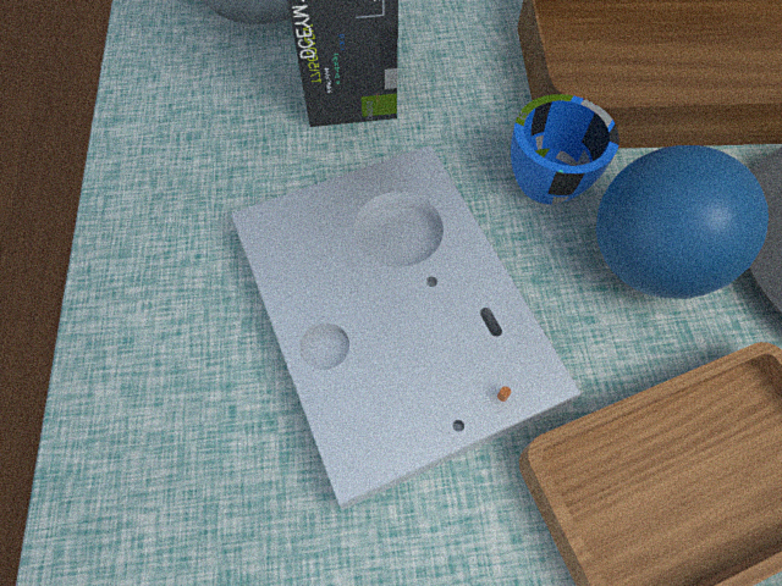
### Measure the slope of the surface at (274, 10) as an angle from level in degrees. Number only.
66

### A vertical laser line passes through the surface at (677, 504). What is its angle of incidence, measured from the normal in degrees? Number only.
0

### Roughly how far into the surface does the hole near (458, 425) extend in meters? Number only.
0.006

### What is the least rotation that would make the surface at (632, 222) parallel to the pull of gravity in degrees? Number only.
27

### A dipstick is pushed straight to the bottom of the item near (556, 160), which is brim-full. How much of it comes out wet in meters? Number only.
0.029

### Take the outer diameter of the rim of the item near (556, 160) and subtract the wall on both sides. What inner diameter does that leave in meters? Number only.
0.040

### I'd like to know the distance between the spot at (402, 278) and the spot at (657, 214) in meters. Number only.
0.107

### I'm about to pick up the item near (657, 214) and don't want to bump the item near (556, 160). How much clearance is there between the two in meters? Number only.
0.008

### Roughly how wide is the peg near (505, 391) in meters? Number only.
0.004

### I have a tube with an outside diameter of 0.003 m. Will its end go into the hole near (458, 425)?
Yep.

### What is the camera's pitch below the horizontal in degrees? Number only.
63

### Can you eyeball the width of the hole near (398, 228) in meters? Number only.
0.042

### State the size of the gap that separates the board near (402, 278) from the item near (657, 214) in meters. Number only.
0.041

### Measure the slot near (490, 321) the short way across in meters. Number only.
0.005

